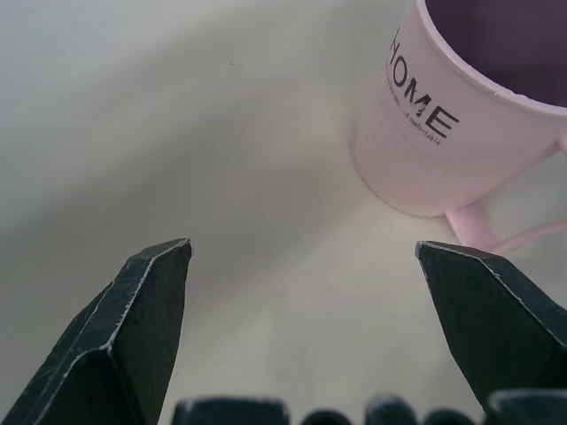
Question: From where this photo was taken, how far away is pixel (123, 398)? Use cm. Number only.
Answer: 6.1

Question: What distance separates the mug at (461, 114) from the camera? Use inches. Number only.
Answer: 4.6

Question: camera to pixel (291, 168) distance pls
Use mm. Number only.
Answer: 190

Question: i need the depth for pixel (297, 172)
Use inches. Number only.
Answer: 7.5

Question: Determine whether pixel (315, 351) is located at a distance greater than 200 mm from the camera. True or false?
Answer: false

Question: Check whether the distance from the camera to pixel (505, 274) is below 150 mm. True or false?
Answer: true

